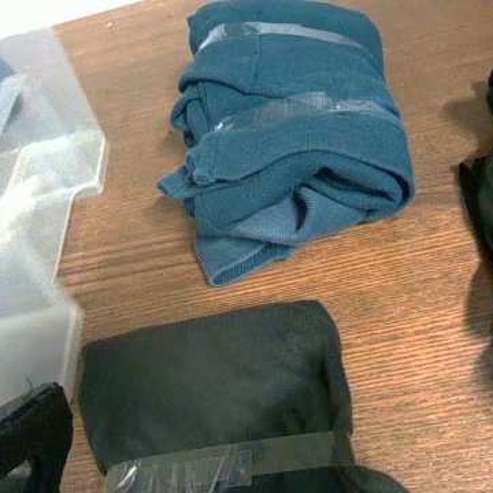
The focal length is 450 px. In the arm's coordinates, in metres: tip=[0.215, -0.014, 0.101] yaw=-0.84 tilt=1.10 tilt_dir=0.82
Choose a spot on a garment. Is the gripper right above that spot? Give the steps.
Garment: pixel (291, 175)
Going straight down, the gripper lands at: (317, 479)
Gap right in the image: about -0.006 m
Gap up in the image: about 0.134 m
Image right, in the arm's axes = (cos(yaw), sin(yaw)) = (cos(-0.84), sin(-0.84)) = (0.667, -0.745)
Image up, in the arm's axes = (-sin(yaw), cos(yaw)) = (0.745, 0.667)
Move = gap right * image right + gap up * image up = -0.006 * (0.667, -0.745) + 0.134 * (0.745, 0.667) = (0.096, 0.094) m
Target = tip + move = (0.215, -0.014) + (0.096, 0.094) = (0.311, 0.080) m
Length of the move = sqrt(0.096^2 + 0.094^2) = 0.134 m
Lined up (within 0.02 m)? 0.134 >= 0.02, so no
